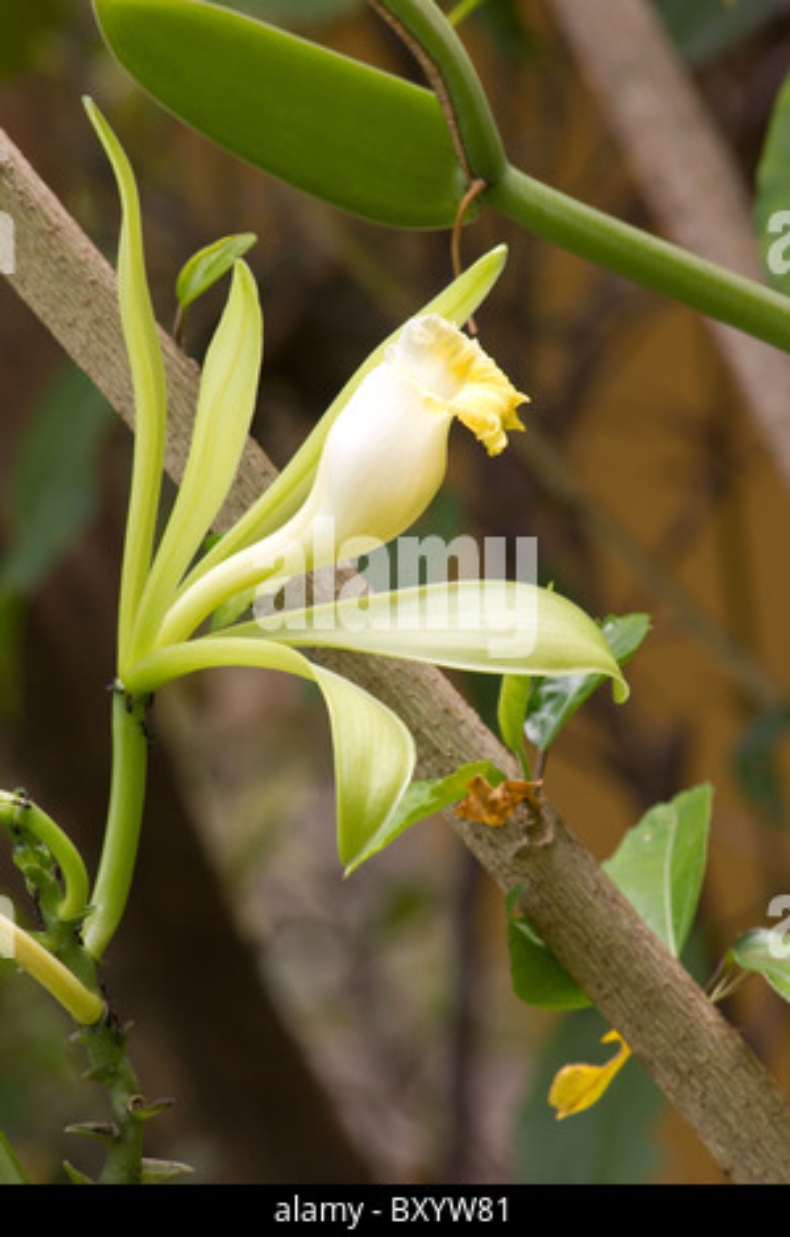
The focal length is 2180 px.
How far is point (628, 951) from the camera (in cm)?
27.9
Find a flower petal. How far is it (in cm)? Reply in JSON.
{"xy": [314, 443], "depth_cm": 26.7}
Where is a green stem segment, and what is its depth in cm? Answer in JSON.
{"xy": [119, 822], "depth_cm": 25.3}
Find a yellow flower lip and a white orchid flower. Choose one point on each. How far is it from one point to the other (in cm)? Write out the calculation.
Yellow flower lip: at (459, 377), depth ≈ 26.0 cm
White orchid flower: at (319, 525), depth ≈ 25.7 cm
Offset across the image ≈ 2.4 cm
Depth offset = 26.0 - 25.7 = 0.3 cm
Total distance = sqrt(offset across the image^2 + depth offset^2) = sqrt(2.4^2 + 0.3^2) = 2.4 cm
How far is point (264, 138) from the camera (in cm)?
28.2
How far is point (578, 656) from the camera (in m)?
0.239
